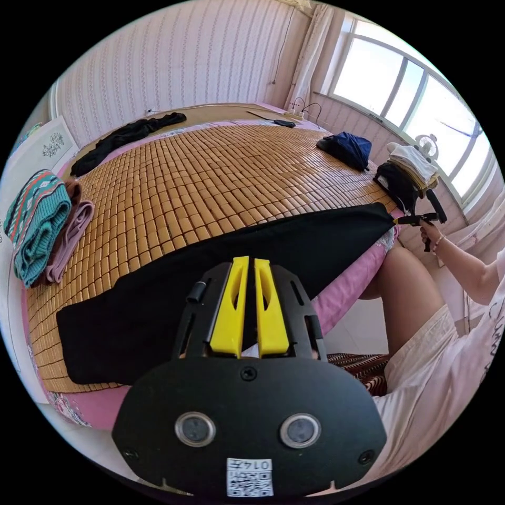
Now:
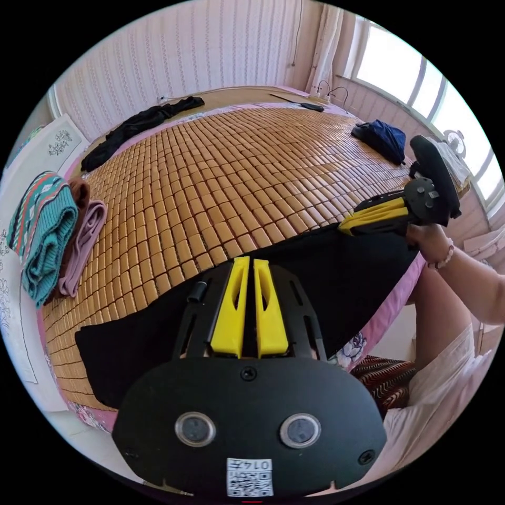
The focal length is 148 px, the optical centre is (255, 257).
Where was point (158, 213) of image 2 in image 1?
[136, 212]
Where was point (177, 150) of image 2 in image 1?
[156, 161]
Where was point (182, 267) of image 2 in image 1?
[150, 252]
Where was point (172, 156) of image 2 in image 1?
[152, 167]
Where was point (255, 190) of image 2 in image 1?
[215, 194]
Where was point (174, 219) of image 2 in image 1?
[148, 217]
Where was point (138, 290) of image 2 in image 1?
[114, 270]
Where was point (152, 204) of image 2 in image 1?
[132, 205]
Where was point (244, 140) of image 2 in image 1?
[214, 154]
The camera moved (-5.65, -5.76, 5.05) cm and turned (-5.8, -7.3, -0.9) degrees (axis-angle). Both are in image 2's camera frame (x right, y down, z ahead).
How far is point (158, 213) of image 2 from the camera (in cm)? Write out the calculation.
In image 1: (136, 212)
Lens distortion: too large to triangulate
Depth by eye ≈ 26.9 cm
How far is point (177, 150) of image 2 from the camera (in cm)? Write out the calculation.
In image 1: (156, 161)
Lens distortion: too large to triangulate
Depth by eye ≈ 36.1 cm
